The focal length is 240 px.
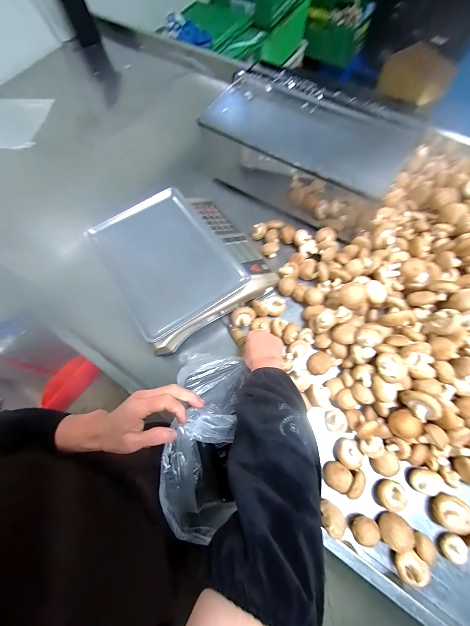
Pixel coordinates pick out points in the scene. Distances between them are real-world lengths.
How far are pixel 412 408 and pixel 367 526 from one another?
8.62 inches

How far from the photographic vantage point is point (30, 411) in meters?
0.36

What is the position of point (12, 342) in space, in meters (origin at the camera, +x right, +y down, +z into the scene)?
(-0.913, 0.123, 1.039)

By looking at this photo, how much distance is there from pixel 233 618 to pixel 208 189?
874 mm

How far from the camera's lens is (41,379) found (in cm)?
110.1

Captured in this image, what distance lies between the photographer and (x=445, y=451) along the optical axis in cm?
43.0

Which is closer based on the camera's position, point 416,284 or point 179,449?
point 179,449

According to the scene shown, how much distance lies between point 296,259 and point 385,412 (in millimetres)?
386

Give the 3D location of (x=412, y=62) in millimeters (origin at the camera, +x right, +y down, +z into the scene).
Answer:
(1006, -1406, 1374)

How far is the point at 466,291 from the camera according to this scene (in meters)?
0.45

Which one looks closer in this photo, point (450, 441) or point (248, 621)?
point (248, 621)

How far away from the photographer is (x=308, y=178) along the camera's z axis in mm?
710

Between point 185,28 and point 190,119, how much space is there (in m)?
0.47

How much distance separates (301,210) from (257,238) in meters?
0.16

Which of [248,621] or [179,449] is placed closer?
[248,621]

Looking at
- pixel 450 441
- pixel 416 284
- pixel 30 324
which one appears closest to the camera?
pixel 450 441

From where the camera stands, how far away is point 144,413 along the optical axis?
0.32 metres

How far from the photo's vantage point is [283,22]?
153.0 cm

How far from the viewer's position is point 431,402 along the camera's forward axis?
0.39 m

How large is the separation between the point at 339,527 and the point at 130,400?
409 millimetres

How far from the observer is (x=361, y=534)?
0.41 m

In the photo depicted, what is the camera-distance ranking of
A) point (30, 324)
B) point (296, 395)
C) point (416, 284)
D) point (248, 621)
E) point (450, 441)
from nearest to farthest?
point (248, 621) < point (296, 395) < point (450, 441) < point (416, 284) < point (30, 324)

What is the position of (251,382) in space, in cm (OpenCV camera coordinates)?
(2.7, 10.8, 37.4)
